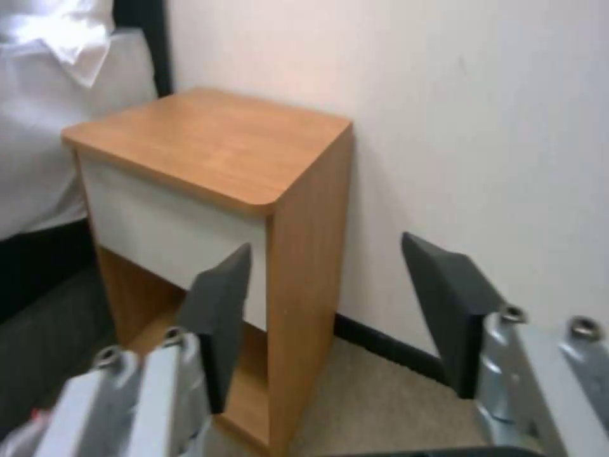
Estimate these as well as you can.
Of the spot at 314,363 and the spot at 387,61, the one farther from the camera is the spot at 314,363.
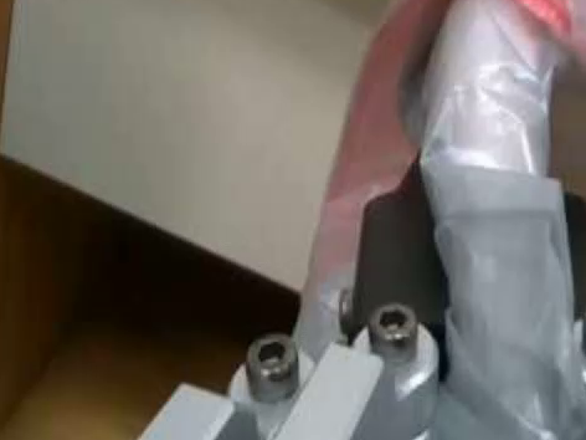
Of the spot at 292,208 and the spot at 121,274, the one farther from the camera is the spot at 121,274.
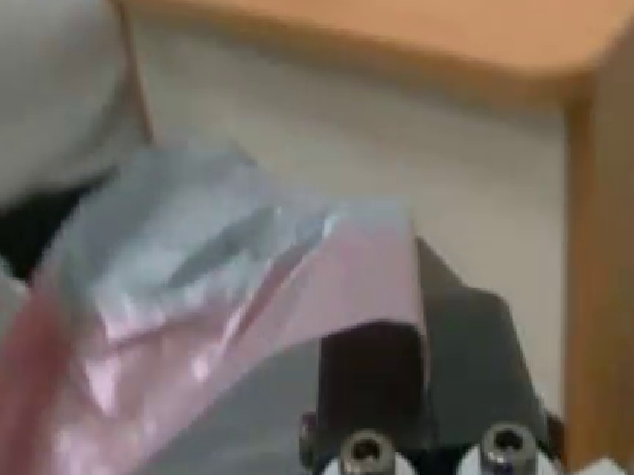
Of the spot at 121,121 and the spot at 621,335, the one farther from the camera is the spot at 121,121.
